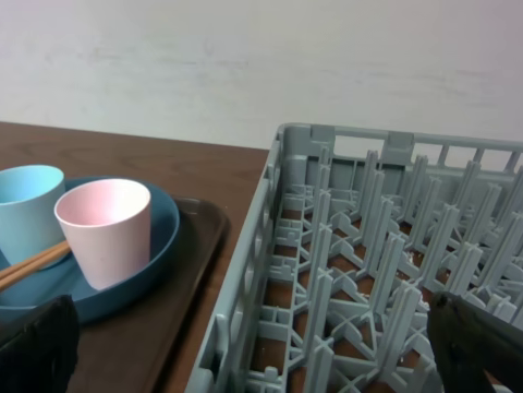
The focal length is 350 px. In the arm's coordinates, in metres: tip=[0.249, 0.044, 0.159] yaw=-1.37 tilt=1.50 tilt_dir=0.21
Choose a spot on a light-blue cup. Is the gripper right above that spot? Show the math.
Light-blue cup: at (28, 218)
Going straight down, the gripper lands: below the image
Offset right in the image: about -0.185 m
Offset up in the image: about 0.181 m
Image right, in the arm's axes = (cos(yaw), sin(yaw)) = (cos(-1.37), sin(-1.37)) = (0.199, -0.980)
Image up, in the arm's axes = (-sin(yaw), cos(yaw)) = (0.980, 0.199)
Move = offset right * image right + offset up * image up = -0.185 * (0.199, -0.980) + 0.181 * (0.980, 0.199) = (0.141, 0.217) m
New position = tip + move = (0.249, 0.044) + (0.141, 0.217) = (0.390, 0.261) m
Length of the move = sqrt(0.141^2 + 0.217^2) = 0.259 m
Lined up (within 0.02 m)? 0.259 >= 0.02, so no
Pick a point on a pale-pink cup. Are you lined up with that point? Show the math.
Pale-pink cup: at (104, 209)
Going straight down, the gripper lands: below the image
Offset right in the image: about -0.133 m
Offset up in the image: about 0.211 m
Image right, in the arm's axes = (cos(yaw), sin(yaw)) = (cos(-1.37), sin(-1.37)) = (0.199, -0.980)
Image up, in the arm's axes = (-sin(yaw), cos(yaw)) = (0.980, 0.199)
Move = offset right * image right + offset up * image up = -0.133 * (0.199, -0.980) + 0.211 * (0.980, 0.199) = (0.180, 0.172) m
New position = tip + move = (0.249, 0.044) + (0.180, 0.172) = (0.429, 0.216) m
Length of the move = sqrt(0.180^2 + 0.172^2) = 0.249 m
Lined up (within 0.02 m)? 0.249 >= 0.02, so no
